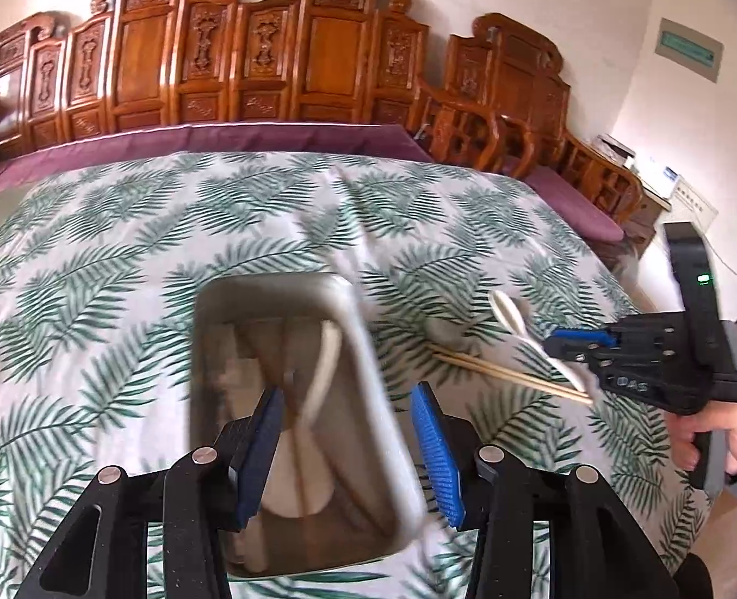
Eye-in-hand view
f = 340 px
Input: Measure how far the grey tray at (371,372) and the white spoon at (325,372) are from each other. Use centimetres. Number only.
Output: 3.8
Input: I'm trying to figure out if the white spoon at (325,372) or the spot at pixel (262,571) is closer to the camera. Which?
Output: spot at pixel (262,571)
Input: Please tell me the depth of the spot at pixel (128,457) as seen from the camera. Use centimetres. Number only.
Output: 17.2
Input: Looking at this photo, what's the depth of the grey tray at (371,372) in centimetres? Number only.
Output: 22.0
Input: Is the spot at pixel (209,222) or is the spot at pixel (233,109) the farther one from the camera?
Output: spot at pixel (233,109)
